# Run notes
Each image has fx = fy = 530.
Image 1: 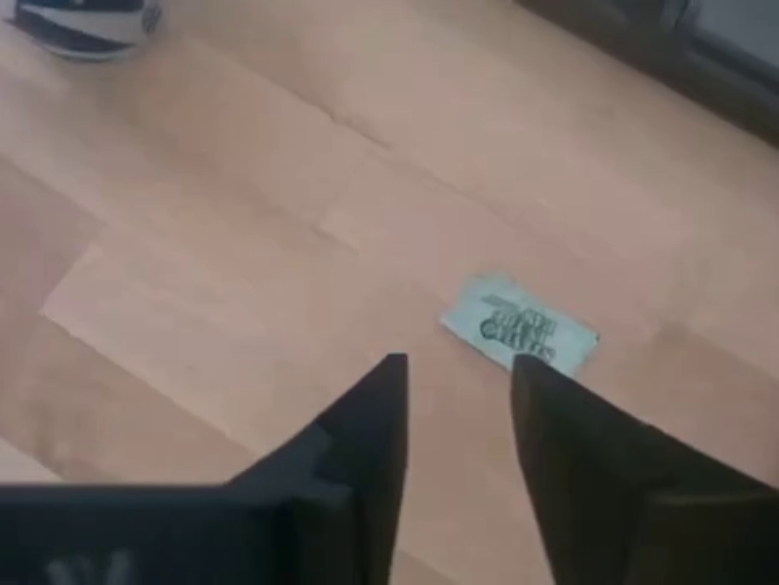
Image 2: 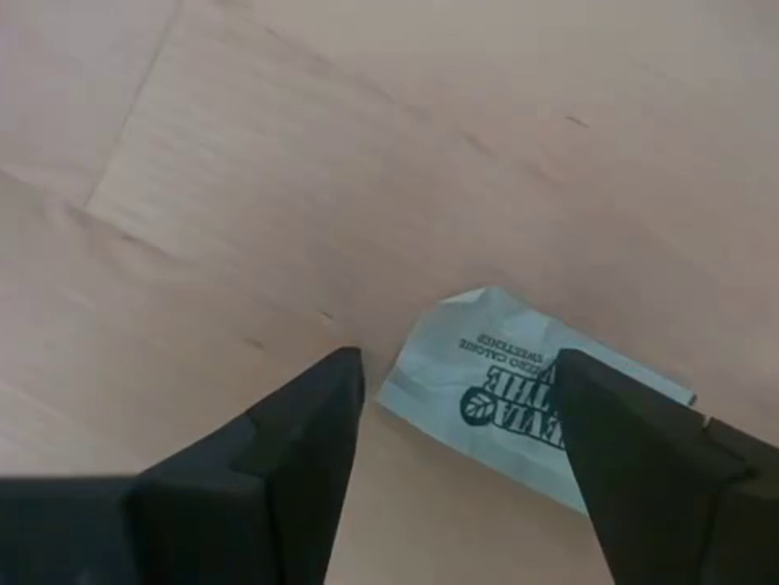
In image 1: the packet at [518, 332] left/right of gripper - right
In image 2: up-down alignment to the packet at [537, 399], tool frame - down 0.4 centimetres
